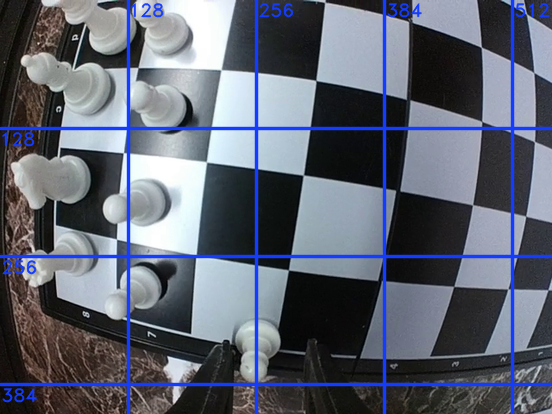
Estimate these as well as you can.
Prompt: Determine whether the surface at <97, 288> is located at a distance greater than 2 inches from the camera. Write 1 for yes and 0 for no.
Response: 1

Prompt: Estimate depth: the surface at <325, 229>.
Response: 4 inches.

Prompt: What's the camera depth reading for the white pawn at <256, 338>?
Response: 4 inches.

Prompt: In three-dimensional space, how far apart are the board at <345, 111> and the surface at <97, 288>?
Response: 4 inches.

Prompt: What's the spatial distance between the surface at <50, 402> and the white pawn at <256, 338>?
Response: 7 inches.

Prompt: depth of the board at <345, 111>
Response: 4 inches.

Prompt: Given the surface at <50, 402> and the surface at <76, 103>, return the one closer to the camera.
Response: The surface at <76, 103>.

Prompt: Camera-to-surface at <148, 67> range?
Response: 4 inches.

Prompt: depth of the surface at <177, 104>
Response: 3 inches.

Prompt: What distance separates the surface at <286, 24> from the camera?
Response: 3 inches.

